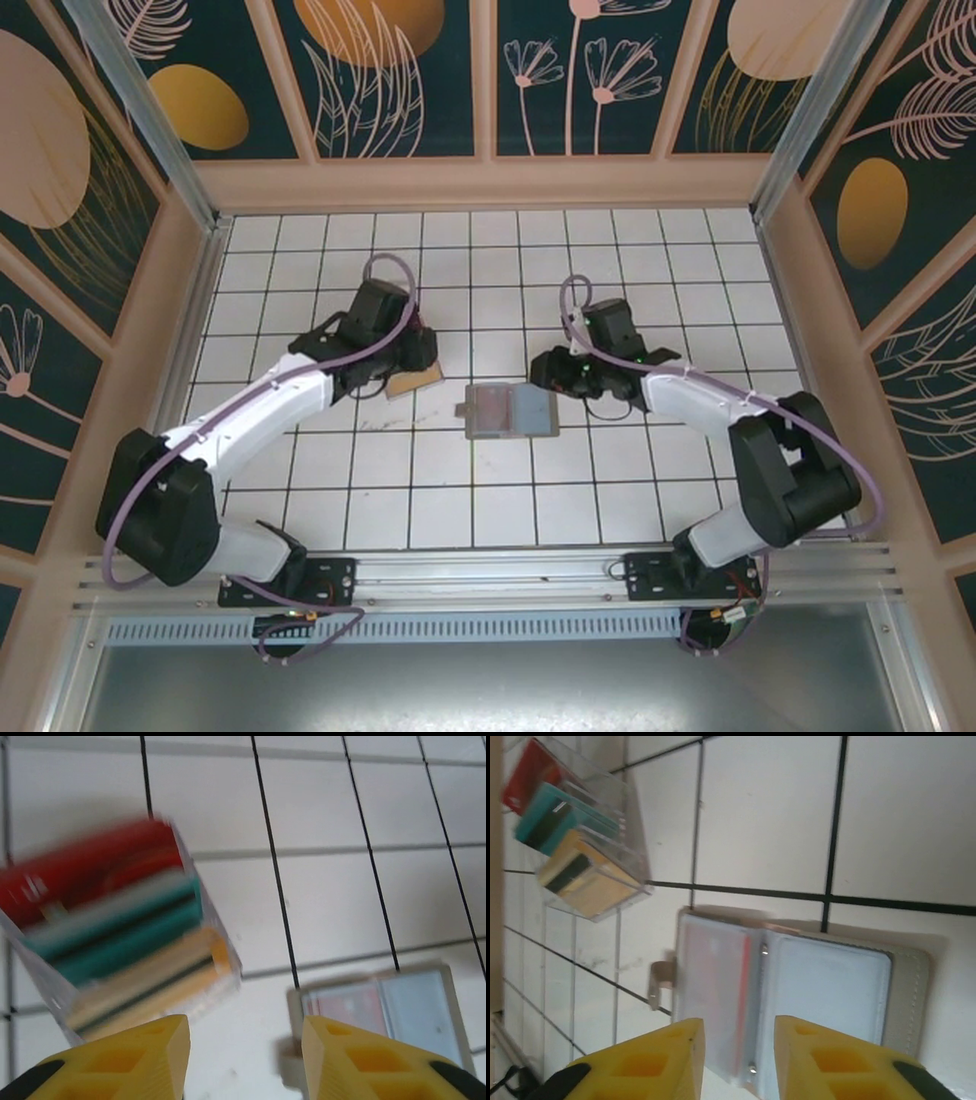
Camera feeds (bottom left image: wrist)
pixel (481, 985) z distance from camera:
0.287 meters
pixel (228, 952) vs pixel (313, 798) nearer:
pixel (228, 952)
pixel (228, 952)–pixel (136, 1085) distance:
0.134 meters
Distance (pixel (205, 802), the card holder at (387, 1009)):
0.232 meters
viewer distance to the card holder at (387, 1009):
0.249 meters
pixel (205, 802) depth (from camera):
0.254 meters
